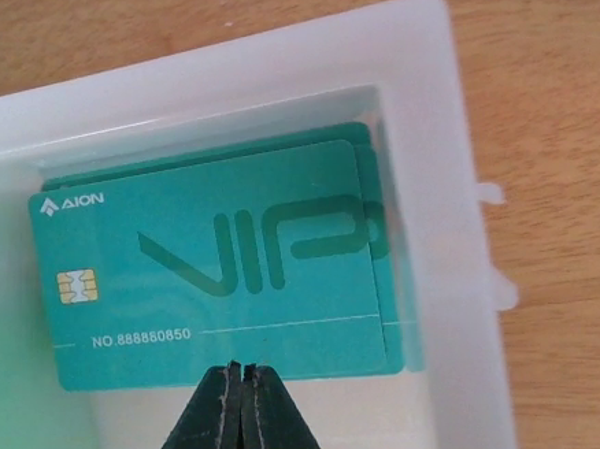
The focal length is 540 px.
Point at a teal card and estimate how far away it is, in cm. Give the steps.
Position in the image: (184, 268)
Edges: (46, 305), (377, 254)
Apparent size = √((377 − 46)² + (305 − 254)²) = 335 px
Actual size ≈ 8.4 cm
Distance = focal length × actual size ÷ apparent size = 540 × 8.4 ÷ 335 = 13.5 cm
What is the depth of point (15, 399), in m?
0.135
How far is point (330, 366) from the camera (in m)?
0.124
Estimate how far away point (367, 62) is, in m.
0.072
